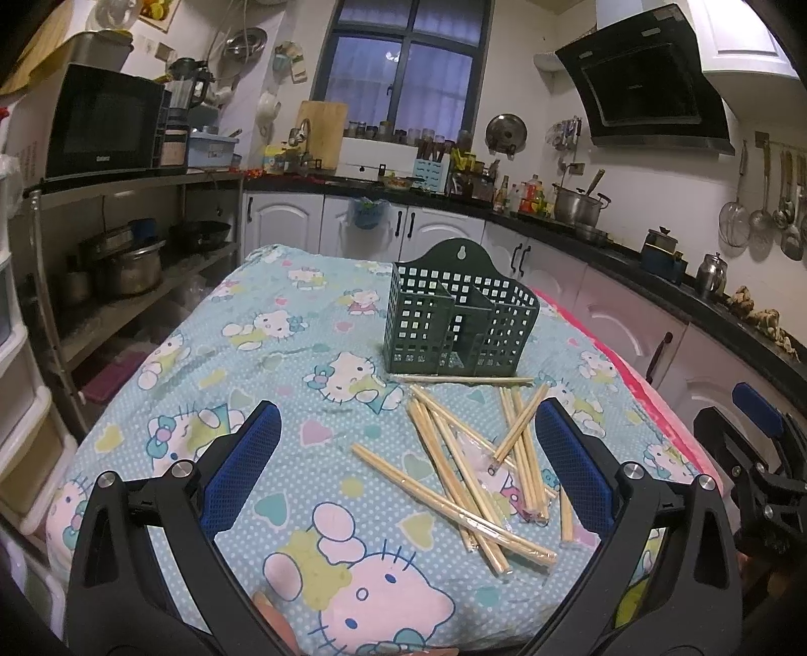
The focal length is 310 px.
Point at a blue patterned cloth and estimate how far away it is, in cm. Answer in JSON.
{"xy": [365, 572], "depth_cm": 15.0}
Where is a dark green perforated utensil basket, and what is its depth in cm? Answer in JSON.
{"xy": [458, 317], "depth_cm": 35.3}
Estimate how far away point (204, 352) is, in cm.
32.7
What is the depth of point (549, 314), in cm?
65.4
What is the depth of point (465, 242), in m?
0.383
